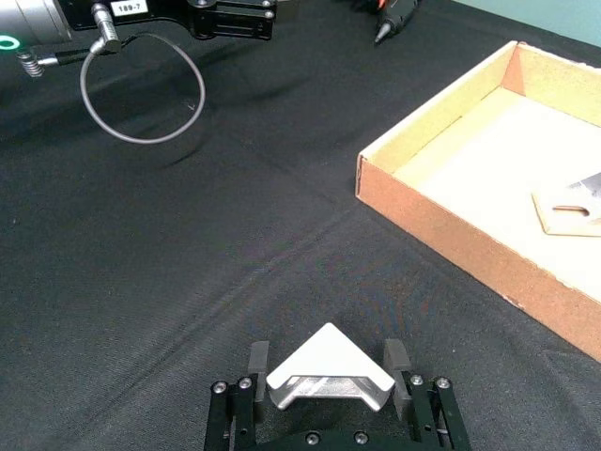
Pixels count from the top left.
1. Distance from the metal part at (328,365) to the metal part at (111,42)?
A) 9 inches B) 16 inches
A)
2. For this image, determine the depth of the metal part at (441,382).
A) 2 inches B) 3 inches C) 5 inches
C)
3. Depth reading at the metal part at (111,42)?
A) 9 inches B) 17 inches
A)
